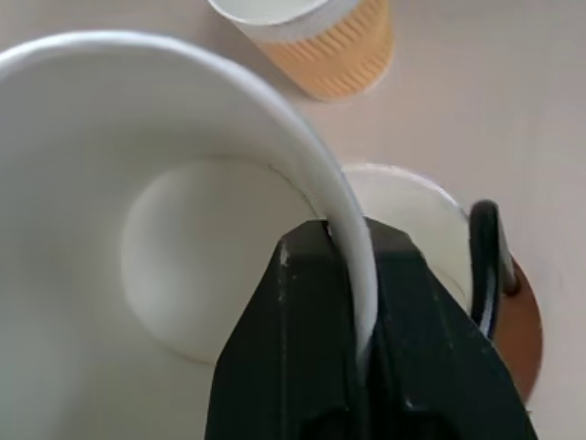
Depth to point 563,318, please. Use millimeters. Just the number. 238
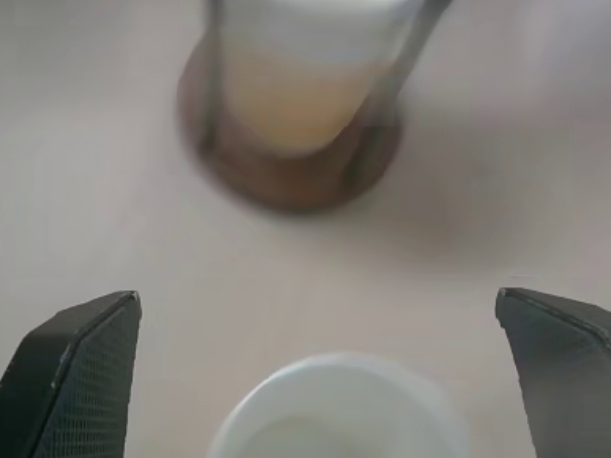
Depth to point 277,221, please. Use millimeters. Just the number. 272
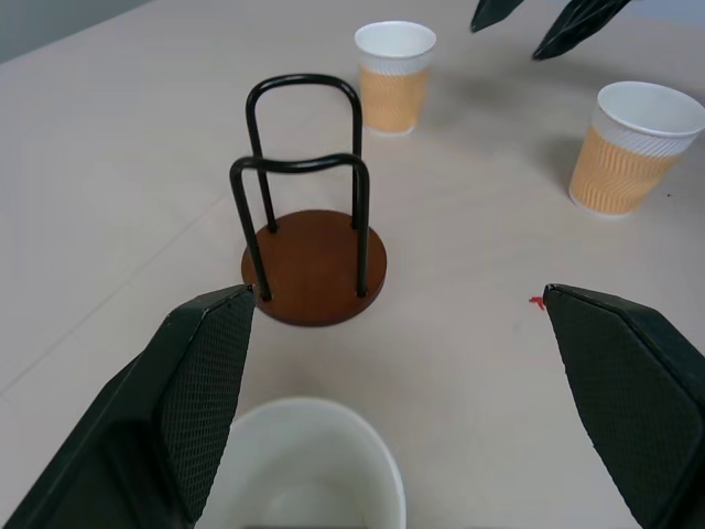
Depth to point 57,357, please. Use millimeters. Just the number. 277
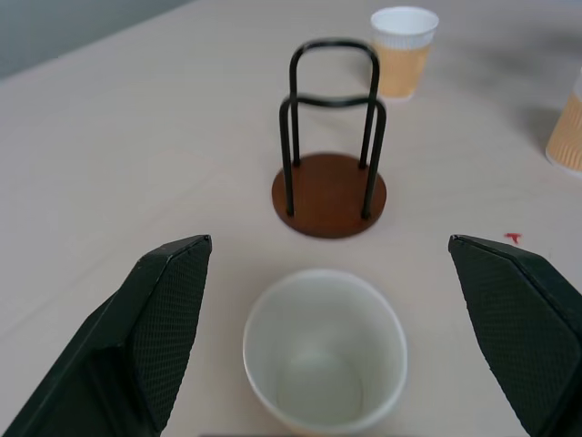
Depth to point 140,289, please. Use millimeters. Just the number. 68
